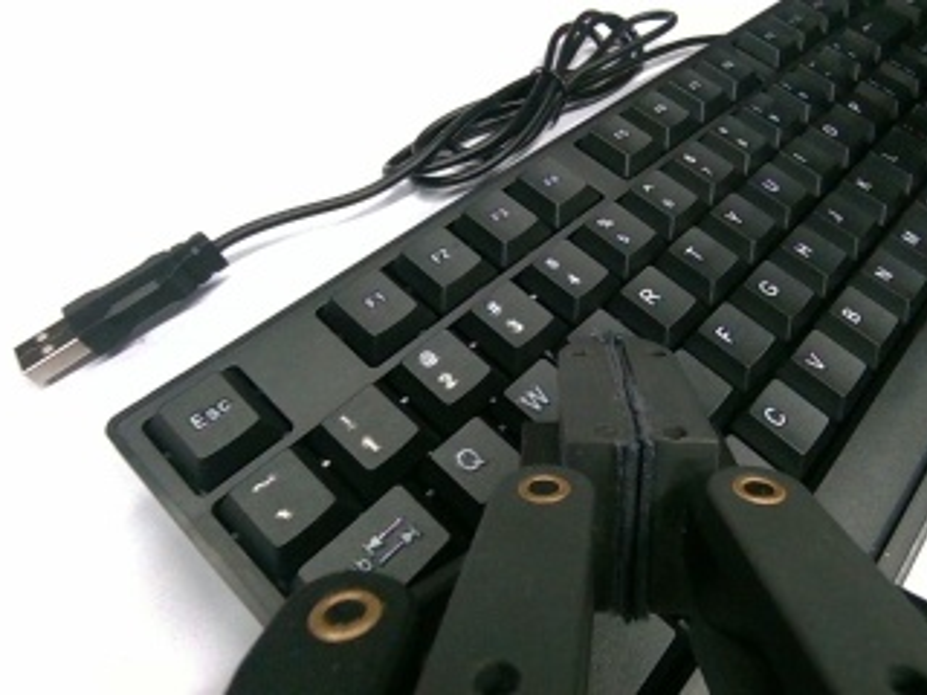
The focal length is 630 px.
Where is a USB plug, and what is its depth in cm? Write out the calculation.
Location: (120, 311)
Endpoints: (107, 287), (135, 334)
Size in pixels = √((135 - 107)² + (334 - 287)²) = 55 px
True size ≈ 1.2 cm
Depth = focal length · true size / size in pixels = 630 · 1.2 / 55 = 13.7 cm
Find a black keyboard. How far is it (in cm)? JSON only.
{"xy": [806, 215], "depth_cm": 17.5}
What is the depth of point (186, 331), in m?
0.15
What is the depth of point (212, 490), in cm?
11.0
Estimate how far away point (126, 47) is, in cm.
20.9
